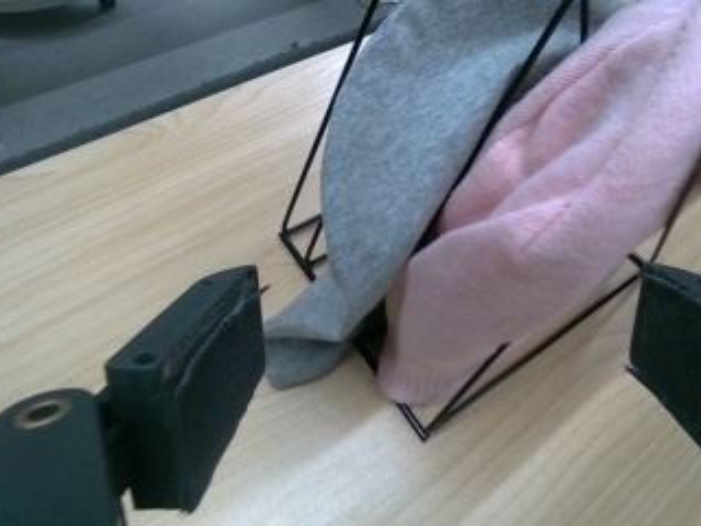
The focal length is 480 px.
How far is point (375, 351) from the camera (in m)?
0.272
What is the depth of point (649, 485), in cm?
24.2
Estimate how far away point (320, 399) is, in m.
0.258
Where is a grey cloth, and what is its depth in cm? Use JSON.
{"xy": [445, 51], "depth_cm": 18.0}
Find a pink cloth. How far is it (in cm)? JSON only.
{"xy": [566, 193], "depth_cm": 13.3}
